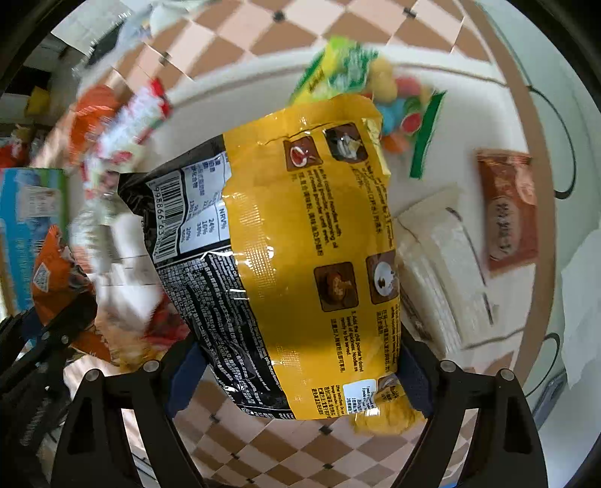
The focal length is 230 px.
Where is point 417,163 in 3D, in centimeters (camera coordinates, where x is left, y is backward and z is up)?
(-5.2, -9.0, 3.6)

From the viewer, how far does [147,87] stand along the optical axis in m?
0.106

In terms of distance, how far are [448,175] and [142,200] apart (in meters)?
0.131

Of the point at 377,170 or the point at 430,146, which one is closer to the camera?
the point at 377,170

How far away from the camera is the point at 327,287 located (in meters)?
0.069

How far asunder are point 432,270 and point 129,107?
21.2cm

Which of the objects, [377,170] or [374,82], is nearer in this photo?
[377,170]

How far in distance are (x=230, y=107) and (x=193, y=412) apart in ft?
0.675

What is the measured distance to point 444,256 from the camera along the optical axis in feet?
0.302

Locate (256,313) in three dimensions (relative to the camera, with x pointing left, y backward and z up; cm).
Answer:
(1.4, -7.3, -2.3)

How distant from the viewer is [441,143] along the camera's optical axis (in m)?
0.087

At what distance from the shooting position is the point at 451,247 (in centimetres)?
9.1

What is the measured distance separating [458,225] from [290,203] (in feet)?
0.259

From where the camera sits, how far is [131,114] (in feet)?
0.361

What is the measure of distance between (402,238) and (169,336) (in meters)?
0.143

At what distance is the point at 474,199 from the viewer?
3.41 inches

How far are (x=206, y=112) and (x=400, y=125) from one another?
97mm

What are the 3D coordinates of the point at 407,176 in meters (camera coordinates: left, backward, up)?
(-0.047, -0.091, 0.030)

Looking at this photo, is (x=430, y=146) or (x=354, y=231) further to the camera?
(x=430, y=146)

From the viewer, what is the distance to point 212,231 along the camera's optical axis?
0.071 metres

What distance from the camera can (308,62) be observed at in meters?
0.091
